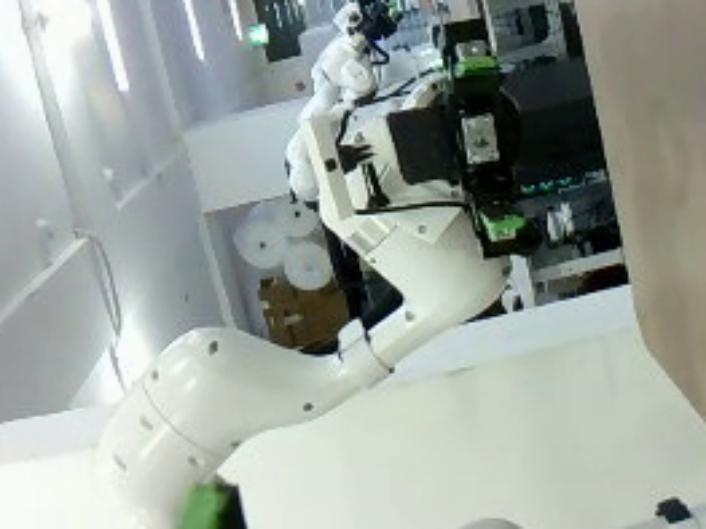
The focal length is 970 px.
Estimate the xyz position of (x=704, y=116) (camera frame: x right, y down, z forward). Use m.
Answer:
(0.248, -0.103, 0.641)

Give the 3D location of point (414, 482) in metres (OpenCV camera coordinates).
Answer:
(0.123, 0.449, 1.941)

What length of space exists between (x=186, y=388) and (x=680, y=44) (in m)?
0.49

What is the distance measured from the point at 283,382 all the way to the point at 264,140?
5.39 metres

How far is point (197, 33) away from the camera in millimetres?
6145

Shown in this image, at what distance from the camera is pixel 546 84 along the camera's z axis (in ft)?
9.37

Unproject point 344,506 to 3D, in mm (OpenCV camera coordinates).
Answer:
(-21, 502, 1954)

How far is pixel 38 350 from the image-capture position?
358.8cm

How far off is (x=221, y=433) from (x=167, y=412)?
5.0cm

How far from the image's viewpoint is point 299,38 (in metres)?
6.46

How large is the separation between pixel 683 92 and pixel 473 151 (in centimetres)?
19.5

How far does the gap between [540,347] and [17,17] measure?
291.8cm

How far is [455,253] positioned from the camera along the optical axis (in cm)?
75.0

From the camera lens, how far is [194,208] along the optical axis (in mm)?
5980

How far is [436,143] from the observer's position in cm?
64.0

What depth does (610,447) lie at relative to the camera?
192.1cm

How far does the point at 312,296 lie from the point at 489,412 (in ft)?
16.82

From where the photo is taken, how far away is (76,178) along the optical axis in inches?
166.15
